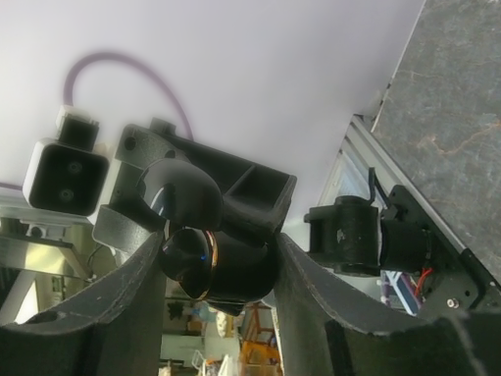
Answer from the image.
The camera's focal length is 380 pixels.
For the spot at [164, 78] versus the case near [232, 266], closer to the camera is the case near [232, 266].
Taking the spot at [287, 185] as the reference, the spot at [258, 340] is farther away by 291.3 cm.
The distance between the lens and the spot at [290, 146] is 75.4 cm.
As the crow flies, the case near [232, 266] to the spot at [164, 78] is 58.3 cm.
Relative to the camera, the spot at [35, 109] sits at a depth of 64.7 cm.
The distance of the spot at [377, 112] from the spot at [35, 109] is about 60.7 cm.
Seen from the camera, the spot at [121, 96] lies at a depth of 65.4 cm.
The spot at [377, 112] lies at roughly 69.5 cm from the camera.
